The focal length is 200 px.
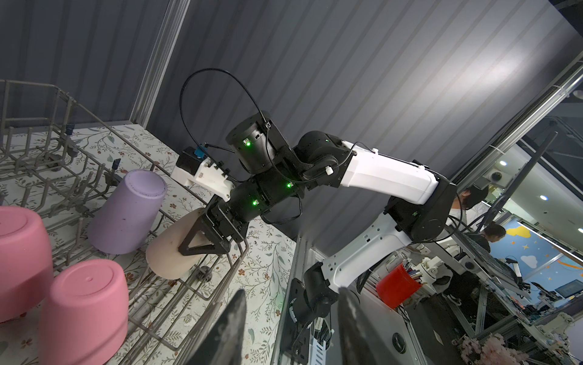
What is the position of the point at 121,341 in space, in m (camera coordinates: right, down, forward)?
(-0.218, 0.189, 0.260)

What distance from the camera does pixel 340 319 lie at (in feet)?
0.282

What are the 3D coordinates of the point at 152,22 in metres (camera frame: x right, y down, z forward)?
(-0.414, -0.446, 0.605)

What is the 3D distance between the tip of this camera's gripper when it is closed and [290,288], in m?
0.539

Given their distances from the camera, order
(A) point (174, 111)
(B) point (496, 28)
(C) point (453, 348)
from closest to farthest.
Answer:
1. (B) point (496, 28)
2. (A) point (174, 111)
3. (C) point (453, 348)

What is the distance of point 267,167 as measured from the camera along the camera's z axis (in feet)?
0.949

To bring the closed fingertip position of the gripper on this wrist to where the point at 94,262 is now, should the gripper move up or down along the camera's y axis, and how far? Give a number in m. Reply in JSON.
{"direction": "down", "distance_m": 0.037}

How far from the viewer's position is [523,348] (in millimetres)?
2223

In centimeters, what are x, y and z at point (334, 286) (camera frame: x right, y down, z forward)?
(9.6, 21.8, 46.0)

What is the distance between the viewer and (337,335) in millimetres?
565

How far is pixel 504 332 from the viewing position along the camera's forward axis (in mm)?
2328

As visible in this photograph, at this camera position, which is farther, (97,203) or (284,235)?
(284,235)

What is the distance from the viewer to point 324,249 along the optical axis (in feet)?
2.717

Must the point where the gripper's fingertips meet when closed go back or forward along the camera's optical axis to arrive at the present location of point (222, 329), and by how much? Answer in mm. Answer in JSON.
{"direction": "back", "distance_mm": 25}

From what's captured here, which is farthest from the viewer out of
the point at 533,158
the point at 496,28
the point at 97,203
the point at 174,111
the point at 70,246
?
the point at 174,111

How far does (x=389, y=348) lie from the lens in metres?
0.649

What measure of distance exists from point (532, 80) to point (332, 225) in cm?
69.5

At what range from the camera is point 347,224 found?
77.7 cm

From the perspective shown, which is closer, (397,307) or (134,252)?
(134,252)

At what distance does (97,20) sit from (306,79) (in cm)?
53.8

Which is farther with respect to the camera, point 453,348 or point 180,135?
point 453,348

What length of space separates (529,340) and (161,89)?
3894 mm

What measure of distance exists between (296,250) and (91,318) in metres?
0.583

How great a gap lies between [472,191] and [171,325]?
2.783ft

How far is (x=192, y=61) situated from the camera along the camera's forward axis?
0.679 metres

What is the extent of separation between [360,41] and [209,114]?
0.535m

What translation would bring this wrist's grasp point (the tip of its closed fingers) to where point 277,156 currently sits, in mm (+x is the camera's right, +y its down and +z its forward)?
(-19, -86, 198)
